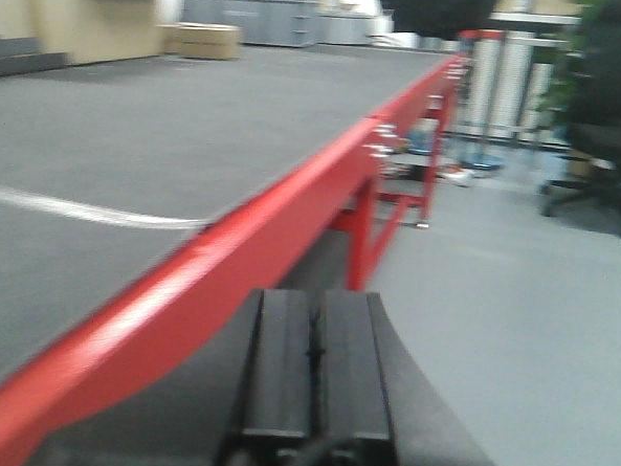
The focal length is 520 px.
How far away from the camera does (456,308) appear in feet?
6.290

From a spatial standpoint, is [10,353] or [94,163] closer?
[10,353]

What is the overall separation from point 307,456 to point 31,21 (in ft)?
4.994

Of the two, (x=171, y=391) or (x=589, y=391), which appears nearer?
(x=171, y=391)

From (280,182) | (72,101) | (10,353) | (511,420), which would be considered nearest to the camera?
(10,353)

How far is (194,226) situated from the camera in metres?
0.483

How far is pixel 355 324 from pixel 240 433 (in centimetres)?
3.5

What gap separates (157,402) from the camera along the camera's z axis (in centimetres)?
7.7

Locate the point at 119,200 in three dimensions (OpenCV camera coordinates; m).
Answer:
(-0.207, -0.035, 0.558)

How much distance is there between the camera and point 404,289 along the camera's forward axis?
202.6 centimetres

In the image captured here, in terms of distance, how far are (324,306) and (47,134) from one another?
32.73 inches

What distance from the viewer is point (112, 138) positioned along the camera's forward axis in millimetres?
814

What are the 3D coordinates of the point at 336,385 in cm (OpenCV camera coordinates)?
(0.4, 2.6, 8.8)

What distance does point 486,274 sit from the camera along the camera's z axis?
84.79 inches

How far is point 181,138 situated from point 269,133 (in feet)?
0.476

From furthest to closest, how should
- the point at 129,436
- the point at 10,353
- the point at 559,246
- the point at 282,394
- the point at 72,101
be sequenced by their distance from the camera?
1. the point at 559,246
2. the point at 72,101
3. the point at 10,353
4. the point at 282,394
5. the point at 129,436

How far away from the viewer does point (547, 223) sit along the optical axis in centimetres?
263.5

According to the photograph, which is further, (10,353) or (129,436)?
(10,353)

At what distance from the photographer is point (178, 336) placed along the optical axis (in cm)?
38.9

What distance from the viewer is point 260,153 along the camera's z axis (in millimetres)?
745

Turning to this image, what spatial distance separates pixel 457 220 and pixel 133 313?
2451 mm

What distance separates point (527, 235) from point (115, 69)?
2004 millimetres

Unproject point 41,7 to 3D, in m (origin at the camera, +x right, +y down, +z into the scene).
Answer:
(-0.676, -0.566, 1.281)
